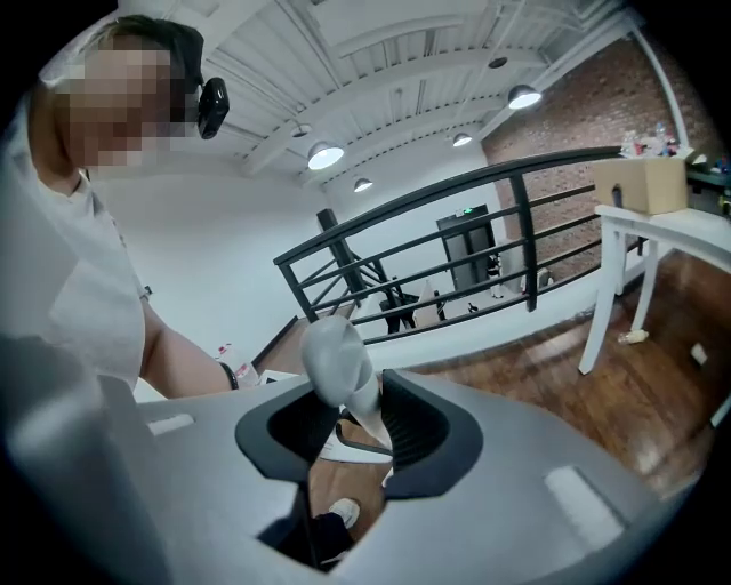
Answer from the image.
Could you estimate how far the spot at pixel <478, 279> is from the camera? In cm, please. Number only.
541.3

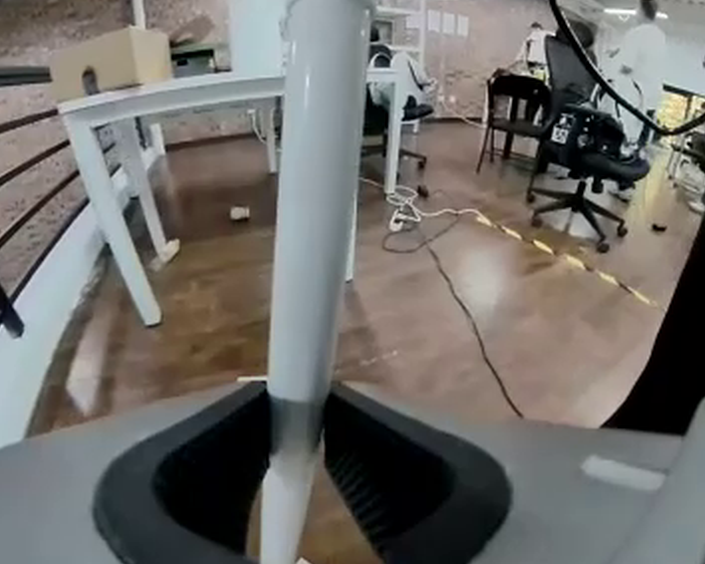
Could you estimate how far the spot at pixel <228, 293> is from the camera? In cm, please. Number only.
109.6

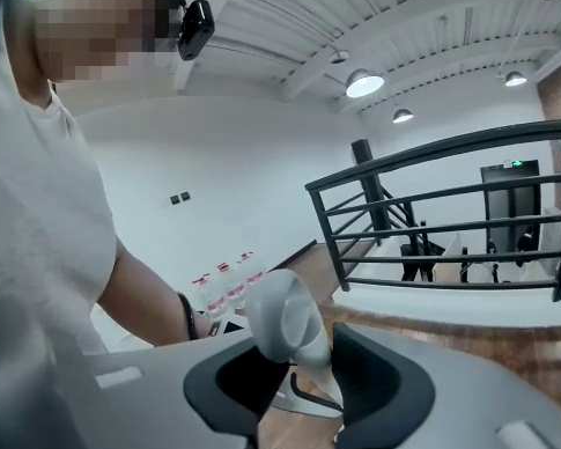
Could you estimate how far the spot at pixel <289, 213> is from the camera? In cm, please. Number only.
268.6

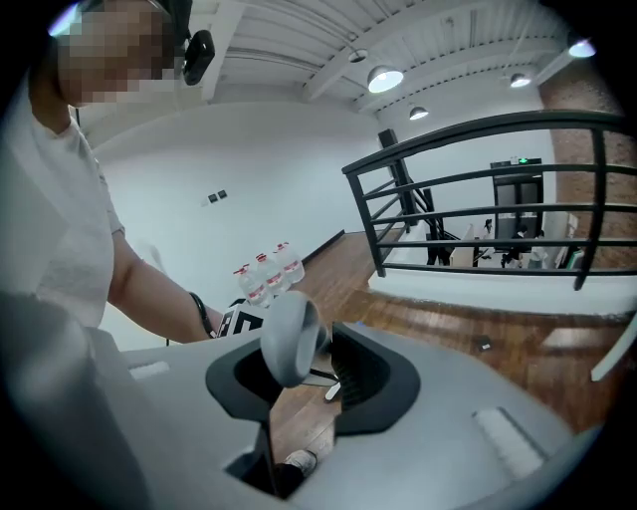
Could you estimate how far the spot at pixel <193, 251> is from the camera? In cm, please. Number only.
135.9

